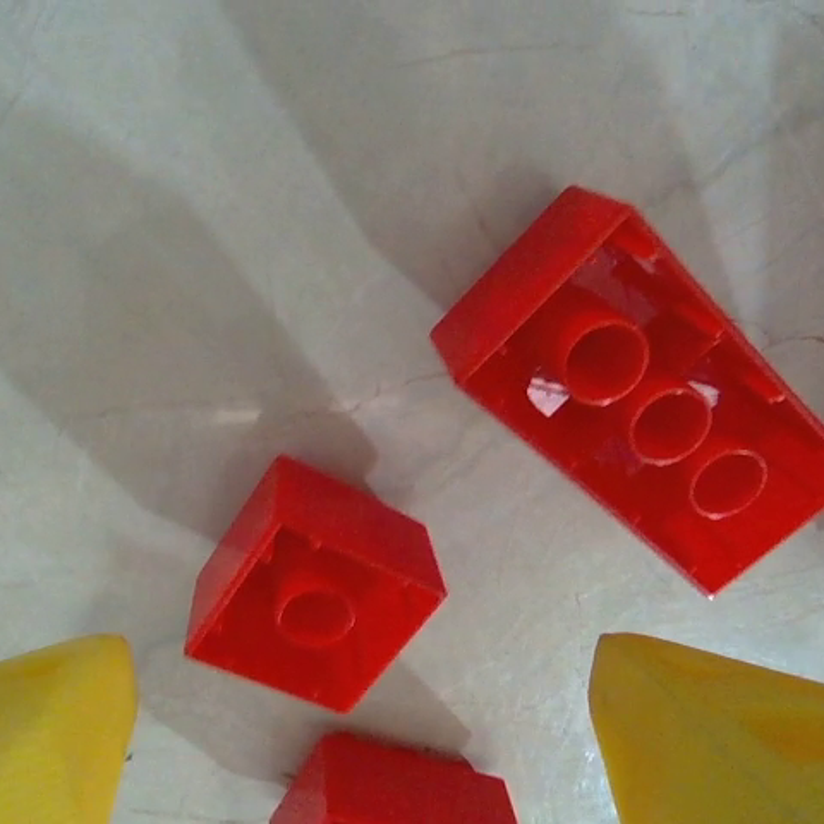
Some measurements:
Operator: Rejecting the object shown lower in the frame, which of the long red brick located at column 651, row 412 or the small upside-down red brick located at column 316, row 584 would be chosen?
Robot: The long red brick.
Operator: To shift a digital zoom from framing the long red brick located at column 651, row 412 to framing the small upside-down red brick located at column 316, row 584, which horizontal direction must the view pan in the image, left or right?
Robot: Left.
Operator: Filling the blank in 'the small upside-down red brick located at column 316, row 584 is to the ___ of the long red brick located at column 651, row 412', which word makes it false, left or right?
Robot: Right.
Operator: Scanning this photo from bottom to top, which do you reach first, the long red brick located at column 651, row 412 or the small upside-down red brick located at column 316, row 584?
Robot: The small upside-down red brick.
